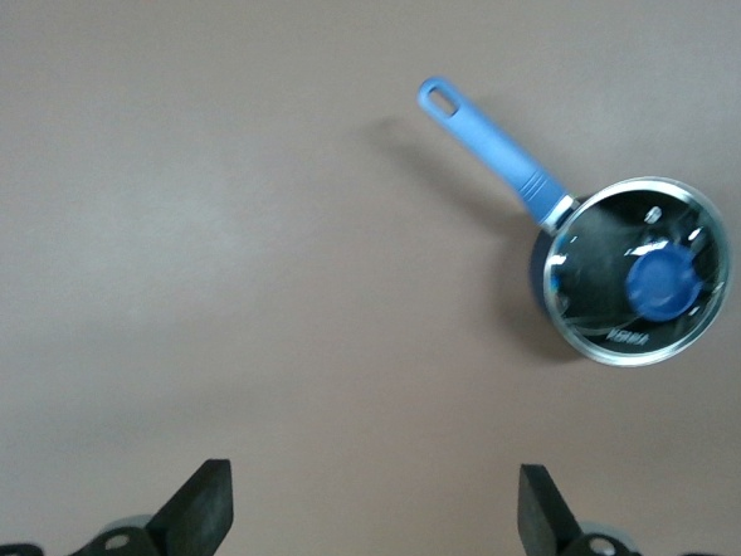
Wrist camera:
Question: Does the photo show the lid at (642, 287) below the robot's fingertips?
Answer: No

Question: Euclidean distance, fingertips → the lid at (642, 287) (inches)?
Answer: Around 13.0 inches

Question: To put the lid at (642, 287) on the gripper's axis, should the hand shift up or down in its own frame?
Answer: Up

